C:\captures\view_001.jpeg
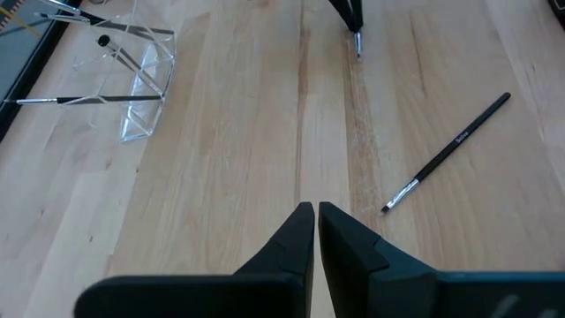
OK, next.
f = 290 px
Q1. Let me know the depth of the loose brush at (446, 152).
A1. 22.0 centimeters

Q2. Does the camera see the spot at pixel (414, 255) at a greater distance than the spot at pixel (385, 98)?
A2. No

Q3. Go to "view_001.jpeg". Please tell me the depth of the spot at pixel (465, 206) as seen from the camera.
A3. 20.1 centimeters

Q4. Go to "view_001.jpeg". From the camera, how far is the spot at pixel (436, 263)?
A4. 19.1 centimeters

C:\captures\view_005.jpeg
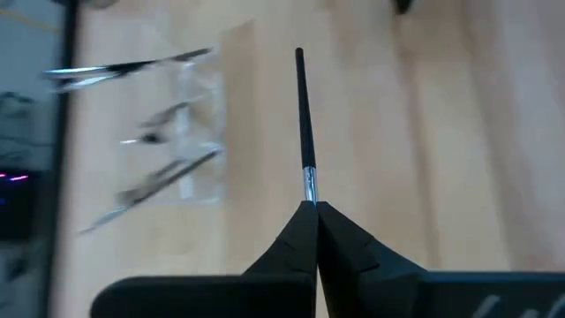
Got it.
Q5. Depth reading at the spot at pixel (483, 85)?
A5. 20.6 centimeters

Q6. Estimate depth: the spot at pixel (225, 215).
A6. 28.6 centimeters

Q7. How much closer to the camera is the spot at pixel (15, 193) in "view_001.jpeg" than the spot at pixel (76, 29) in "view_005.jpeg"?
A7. 10.6 centimeters

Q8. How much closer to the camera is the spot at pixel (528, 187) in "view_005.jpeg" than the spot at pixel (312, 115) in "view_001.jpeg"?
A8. 9.3 centimeters

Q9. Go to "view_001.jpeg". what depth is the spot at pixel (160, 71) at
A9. 39.3 centimeters

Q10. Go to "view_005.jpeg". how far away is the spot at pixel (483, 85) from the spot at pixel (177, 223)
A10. 30.8 centimeters

